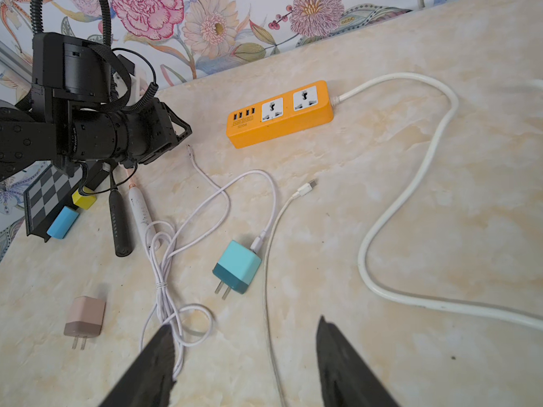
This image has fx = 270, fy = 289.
The approach-axis offset between the TCP and the teal charger block at 238,264 is 0.185 meters.
The straight-line distance between the gripper tips and the pink plug adapter at 87,310 is 0.385 meters.
Relative to the jaws, the side-to-side position of the teal charger block at 238,264 is 0.012 meters left.
